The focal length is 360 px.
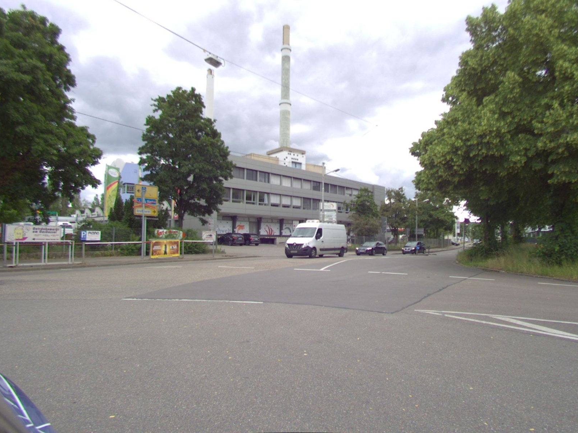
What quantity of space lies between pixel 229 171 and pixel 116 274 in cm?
1731

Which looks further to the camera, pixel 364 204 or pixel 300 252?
pixel 364 204

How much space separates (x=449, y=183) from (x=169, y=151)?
680 inches

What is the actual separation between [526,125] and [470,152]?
98.7 inches

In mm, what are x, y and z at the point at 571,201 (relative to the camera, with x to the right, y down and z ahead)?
(12352, -631, 15418)

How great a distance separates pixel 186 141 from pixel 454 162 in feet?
54.4

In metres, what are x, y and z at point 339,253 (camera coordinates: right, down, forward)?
(3.72, 2.66, 26.47)

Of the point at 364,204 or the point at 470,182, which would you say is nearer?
the point at 470,182

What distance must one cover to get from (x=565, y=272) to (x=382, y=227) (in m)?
35.1

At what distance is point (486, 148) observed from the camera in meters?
14.9

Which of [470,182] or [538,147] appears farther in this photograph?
[470,182]

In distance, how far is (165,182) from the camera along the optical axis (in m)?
27.7

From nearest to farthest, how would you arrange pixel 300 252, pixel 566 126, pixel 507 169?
pixel 566 126, pixel 507 169, pixel 300 252

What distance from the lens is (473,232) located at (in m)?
26.6

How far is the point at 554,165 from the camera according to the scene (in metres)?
14.0

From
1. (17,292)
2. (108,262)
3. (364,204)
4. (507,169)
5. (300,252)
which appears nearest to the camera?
(17,292)

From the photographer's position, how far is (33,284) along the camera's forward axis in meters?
9.73

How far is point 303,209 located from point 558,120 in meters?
53.7

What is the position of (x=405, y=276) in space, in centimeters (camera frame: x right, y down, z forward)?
(421, 212, 1293)

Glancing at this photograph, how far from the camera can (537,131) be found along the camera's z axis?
1387 cm

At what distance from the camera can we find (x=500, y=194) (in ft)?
79.6

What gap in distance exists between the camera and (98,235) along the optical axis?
20.1 metres

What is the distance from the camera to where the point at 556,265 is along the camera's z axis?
15.3 m
